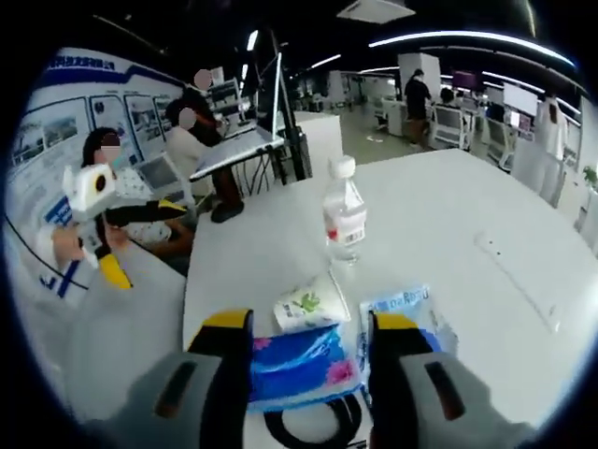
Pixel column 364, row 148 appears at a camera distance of 292.2 cm.
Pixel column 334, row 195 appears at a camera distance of 24.2 cm.
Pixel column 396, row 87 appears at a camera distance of 369.6 cm.
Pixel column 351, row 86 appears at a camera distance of 423.0 cm.
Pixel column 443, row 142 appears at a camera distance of 205.5 cm.
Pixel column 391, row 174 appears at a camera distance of 55.9 cm.
